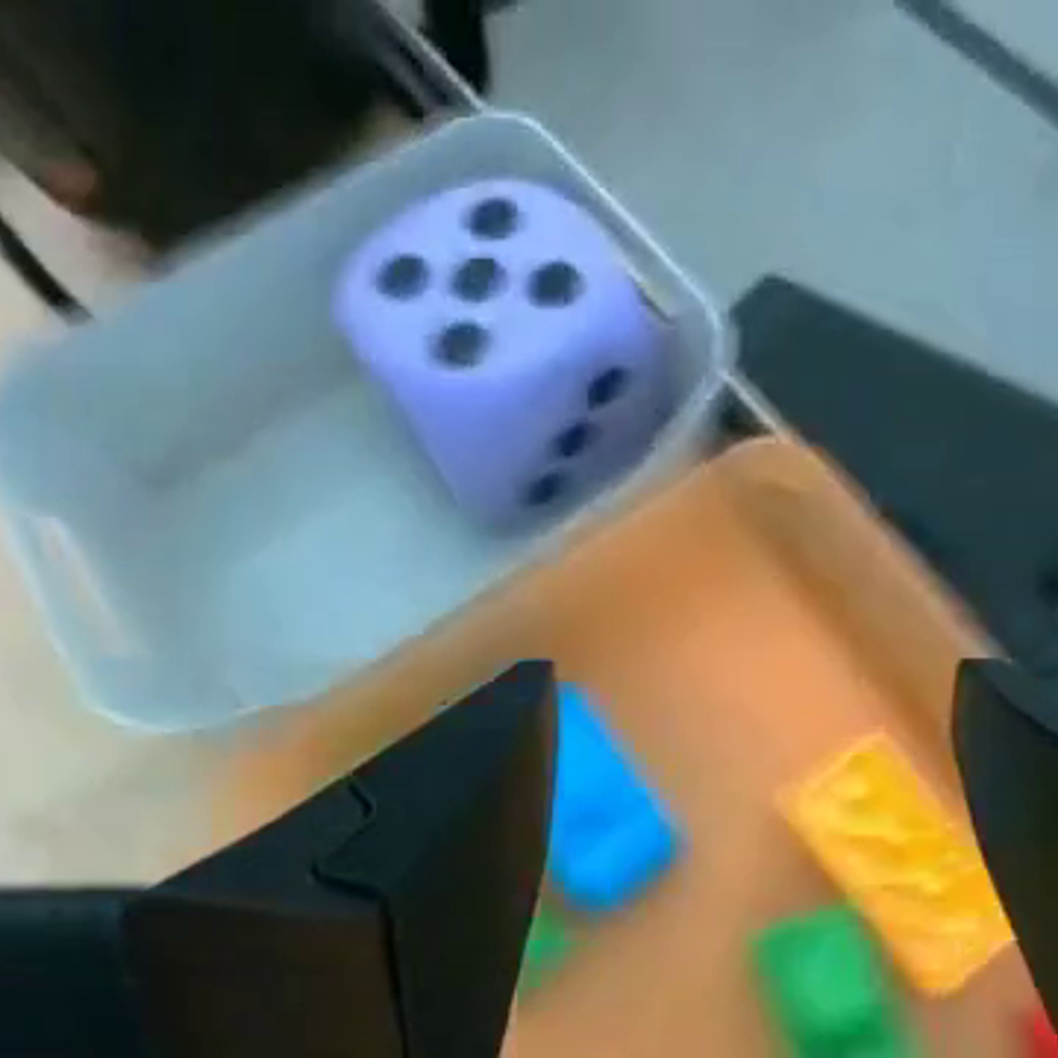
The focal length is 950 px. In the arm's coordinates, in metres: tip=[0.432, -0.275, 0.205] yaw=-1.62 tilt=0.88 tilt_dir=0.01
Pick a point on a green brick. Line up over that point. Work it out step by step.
Green brick: at (818, 959)
Where the gripper would land: (741, 926)
Error right in the image ≈ 0.020 m
Error up in the image ≈ -0.012 m
Image right, in the arm's axes = (cos(yaw), sin(yaw)) = (cos(-1.62), sin(-1.62)) = (-0.049, -0.999)
Image up, in the arm's axes = (-sin(yaw), cos(yaw)) = (0.999, -0.049)
Move = error right × image right + error up × image up = 0.020 × (-0.049, -0.999) + (-0.012) × (0.999, -0.049) = (-0.013, -0.019) m
Target = tip + move = (0.432, -0.275) + (-0.013, -0.019) = (0.419, -0.294) m
Length of the move = √((-0.013)² + (-0.019)²) = 0.023 m
Lined up to begin with (within 0.02 m)? 0.023 ≥ 0.02, so no
